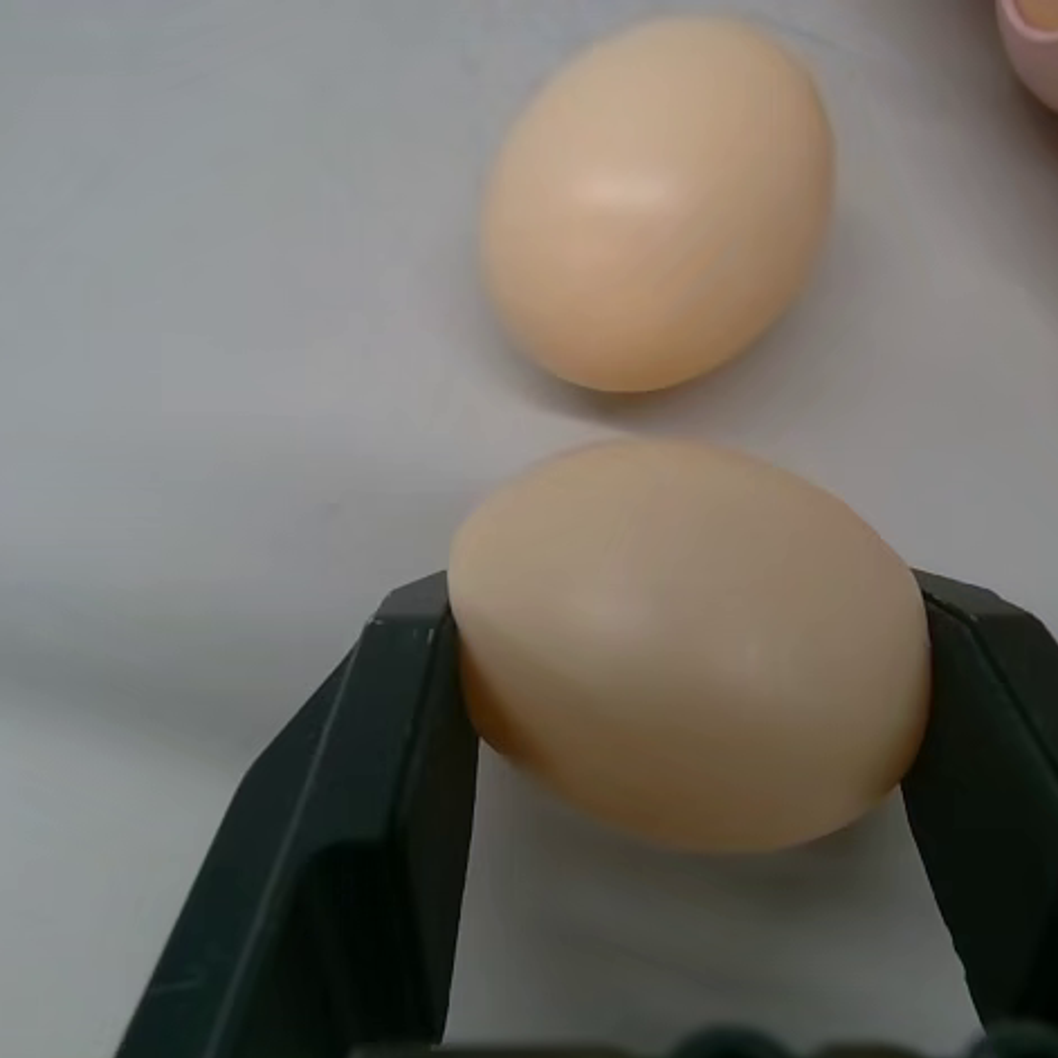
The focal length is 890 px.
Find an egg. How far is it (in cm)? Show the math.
Location: (695, 639)
Edge pixels: (461, 645), (926, 645)
Apparent span = 926 - 461 = 465 px
True span: about 4.1 cm
Depth = focal length * true span / apparent span = 890 * 4.1 / 465 = 7.8 cm
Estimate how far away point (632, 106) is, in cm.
9.5
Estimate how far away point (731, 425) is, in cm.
11.7
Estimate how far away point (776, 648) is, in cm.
7.3
